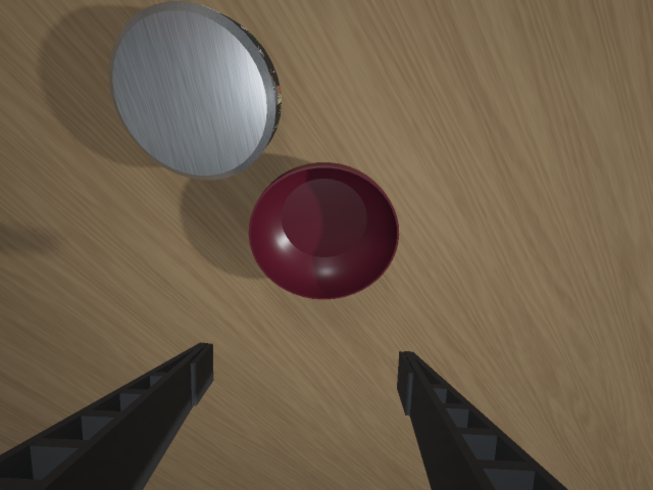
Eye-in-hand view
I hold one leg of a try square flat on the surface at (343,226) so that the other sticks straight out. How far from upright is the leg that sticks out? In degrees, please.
0

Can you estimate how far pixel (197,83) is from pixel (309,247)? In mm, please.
127

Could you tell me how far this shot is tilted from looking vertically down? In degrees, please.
29

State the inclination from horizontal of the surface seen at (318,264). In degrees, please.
40

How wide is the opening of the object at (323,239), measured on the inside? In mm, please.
93

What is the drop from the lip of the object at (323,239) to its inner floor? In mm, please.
30

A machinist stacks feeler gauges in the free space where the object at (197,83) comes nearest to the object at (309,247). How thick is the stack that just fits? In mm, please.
15

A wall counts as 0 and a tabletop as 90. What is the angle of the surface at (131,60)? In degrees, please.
90

